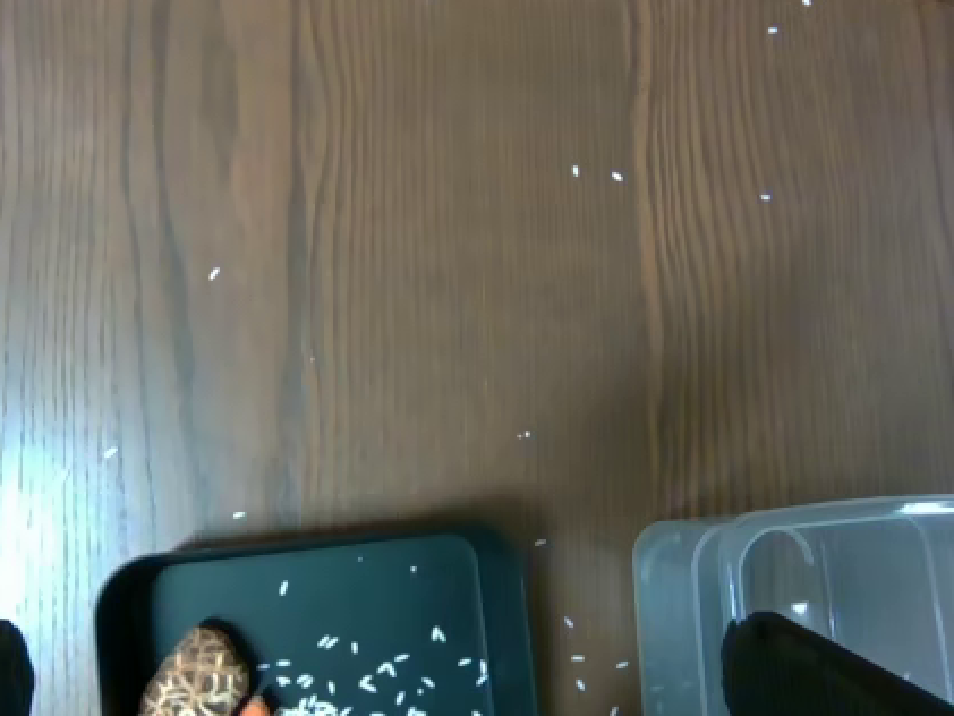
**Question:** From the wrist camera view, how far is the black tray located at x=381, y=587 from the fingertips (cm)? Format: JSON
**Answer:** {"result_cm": 27.3}

